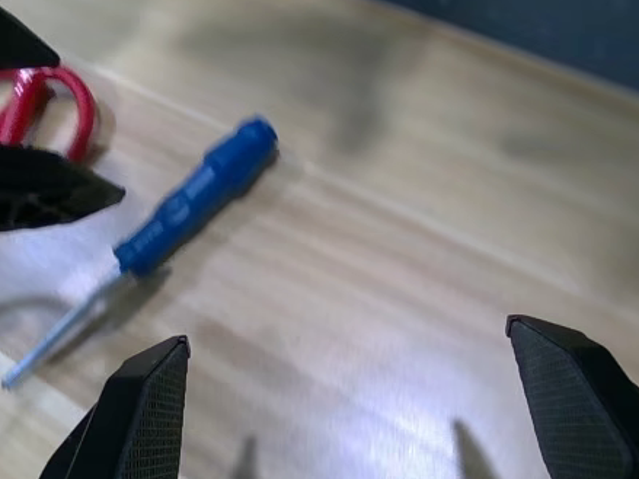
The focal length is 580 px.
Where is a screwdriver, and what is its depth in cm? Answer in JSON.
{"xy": [230, 166], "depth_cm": 21.5}
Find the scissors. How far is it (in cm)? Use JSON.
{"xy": [13, 120], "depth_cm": 24.6}
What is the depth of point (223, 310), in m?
0.208
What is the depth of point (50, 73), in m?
0.250
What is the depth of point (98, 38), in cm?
26.4
